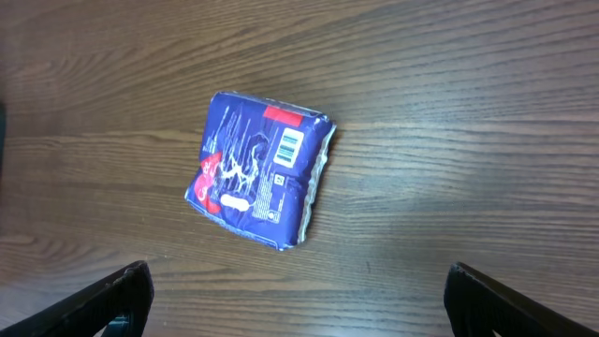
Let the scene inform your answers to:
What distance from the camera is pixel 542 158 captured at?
25.4 centimetres

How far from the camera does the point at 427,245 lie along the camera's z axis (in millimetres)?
281

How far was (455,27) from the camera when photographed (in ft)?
0.928

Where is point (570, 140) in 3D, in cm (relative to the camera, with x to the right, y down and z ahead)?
(22.5, -2.2, 24.8)

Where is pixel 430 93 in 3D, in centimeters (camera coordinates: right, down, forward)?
(12.7, -7.0, 28.7)

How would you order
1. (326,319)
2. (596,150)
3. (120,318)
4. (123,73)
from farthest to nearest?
(123,73), (326,319), (596,150), (120,318)

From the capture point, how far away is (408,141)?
0.292m

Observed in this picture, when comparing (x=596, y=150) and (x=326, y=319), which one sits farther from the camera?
(x=326, y=319)

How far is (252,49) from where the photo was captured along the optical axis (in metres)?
0.360

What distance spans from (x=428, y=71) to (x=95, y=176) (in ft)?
1.507

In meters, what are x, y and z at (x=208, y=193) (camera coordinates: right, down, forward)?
(-0.087, 0.026, 0.297)

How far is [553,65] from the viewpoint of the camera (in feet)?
0.835

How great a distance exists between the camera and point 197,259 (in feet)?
1.216

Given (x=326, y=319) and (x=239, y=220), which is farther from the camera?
(x=326, y=319)

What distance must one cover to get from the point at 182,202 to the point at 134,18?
0.914 ft

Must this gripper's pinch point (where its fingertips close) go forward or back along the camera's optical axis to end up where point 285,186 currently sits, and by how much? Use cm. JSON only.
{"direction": "forward", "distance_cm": 17.9}

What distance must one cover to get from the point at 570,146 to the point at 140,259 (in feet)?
1.580

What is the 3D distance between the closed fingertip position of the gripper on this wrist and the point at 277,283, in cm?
25.5

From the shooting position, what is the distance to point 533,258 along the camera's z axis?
252 millimetres

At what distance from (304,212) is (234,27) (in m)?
0.243

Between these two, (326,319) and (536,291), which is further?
(326,319)

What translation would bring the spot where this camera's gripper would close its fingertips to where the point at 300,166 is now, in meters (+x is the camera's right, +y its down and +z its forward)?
(0.004, -0.036, 0.178)

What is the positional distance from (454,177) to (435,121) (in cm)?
5.5

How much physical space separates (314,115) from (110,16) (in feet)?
1.262

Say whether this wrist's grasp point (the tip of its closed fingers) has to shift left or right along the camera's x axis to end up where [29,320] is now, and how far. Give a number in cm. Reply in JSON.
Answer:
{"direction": "left", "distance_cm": 5.3}

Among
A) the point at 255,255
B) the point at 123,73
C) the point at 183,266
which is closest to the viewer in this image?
the point at 255,255

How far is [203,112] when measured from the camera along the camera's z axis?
0.379 metres
